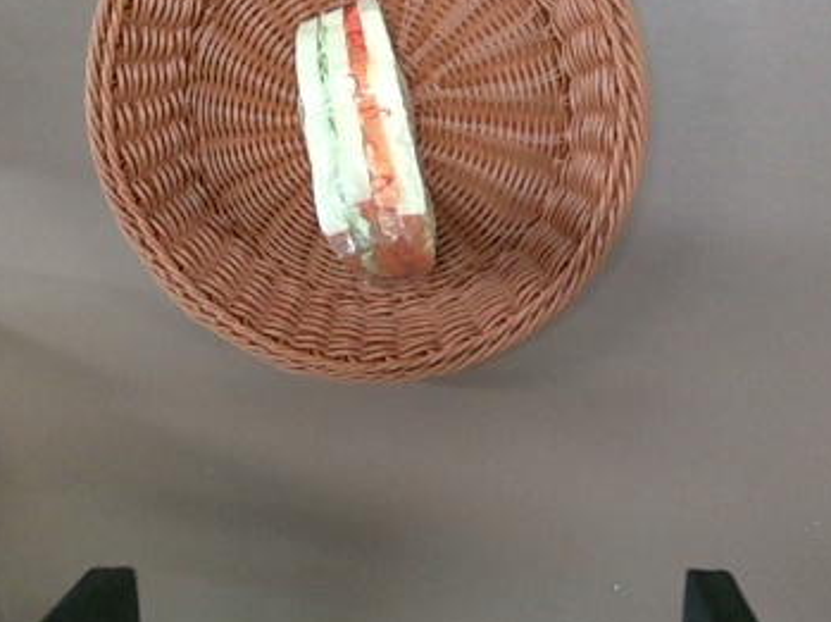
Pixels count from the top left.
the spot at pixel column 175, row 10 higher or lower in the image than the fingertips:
higher
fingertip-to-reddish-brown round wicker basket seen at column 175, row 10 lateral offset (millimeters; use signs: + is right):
-155
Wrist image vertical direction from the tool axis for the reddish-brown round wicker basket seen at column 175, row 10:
up
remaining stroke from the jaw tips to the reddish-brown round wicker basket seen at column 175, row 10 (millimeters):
365
